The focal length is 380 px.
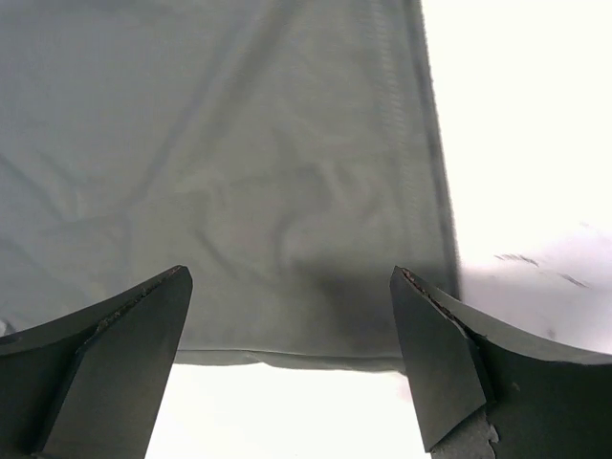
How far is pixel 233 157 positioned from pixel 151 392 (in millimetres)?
137

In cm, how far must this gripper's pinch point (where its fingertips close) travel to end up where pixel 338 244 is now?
5.4

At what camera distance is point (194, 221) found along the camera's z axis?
23.7cm

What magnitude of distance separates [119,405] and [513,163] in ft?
0.537

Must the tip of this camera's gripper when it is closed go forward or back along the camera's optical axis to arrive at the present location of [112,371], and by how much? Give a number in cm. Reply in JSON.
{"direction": "back", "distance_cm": 6.0}

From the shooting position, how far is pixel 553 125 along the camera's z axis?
0.146 m

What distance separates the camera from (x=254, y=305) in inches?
9.06

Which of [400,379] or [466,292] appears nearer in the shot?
[466,292]

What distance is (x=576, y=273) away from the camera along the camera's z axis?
153mm

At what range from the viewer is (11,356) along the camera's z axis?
60 mm

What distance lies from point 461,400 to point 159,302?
0.295 feet

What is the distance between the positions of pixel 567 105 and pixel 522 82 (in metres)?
0.019

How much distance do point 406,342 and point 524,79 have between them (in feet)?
0.369

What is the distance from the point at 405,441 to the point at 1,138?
0.382 m

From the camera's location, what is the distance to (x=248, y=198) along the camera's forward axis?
0.215m

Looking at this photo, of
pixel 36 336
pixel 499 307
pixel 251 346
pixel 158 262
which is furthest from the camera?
pixel 158 262

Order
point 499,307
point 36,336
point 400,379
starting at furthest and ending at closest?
point 400,379
point 499,307
point 36,336

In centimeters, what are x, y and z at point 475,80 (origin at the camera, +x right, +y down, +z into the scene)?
(7.0, -6.4, 15.4)

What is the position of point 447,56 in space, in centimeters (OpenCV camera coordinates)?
(5.9, -7.5, 15.6)

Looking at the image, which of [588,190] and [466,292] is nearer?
[588,190]

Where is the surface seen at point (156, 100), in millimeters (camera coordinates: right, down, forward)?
(-92, -83, 229)

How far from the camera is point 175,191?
9.39 inches

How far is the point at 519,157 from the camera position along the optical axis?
153mm

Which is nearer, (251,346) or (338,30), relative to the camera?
(338,30)

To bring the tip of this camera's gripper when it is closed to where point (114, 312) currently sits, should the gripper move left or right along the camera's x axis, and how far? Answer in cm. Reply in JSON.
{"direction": "left", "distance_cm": 4.2}

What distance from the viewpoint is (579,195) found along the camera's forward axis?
147 millimetres

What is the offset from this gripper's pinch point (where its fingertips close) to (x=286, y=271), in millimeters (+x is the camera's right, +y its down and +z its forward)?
(-5, 4, 65)
